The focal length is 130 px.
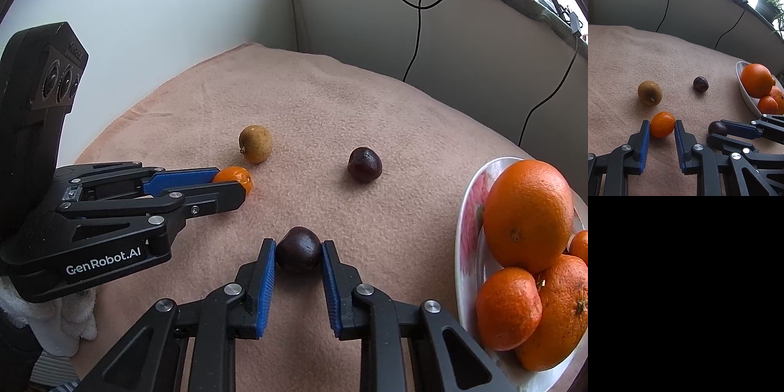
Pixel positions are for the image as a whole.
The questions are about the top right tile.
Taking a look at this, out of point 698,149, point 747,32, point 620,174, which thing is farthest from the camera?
point 747,32

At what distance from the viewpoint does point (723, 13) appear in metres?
0.36

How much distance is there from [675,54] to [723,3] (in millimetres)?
314

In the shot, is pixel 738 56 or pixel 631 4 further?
pixel 738 56

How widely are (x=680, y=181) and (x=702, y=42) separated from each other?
1.493 feet

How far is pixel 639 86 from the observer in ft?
0.42

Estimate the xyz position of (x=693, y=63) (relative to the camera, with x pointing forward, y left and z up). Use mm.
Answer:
(234, -17, 66)

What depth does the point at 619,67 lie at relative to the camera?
153mm

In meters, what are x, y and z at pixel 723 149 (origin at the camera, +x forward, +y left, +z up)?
(0.120, -0.041, -0.054)

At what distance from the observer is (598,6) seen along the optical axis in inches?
9.54

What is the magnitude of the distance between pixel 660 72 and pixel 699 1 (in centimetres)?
31.9

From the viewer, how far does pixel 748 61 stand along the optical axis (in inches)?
23.19

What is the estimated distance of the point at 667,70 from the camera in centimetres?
18.8

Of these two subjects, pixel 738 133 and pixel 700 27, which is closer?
pixel 738 133

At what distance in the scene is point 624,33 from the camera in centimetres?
20.5

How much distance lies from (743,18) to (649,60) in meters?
0.44

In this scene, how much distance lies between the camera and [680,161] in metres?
0.08
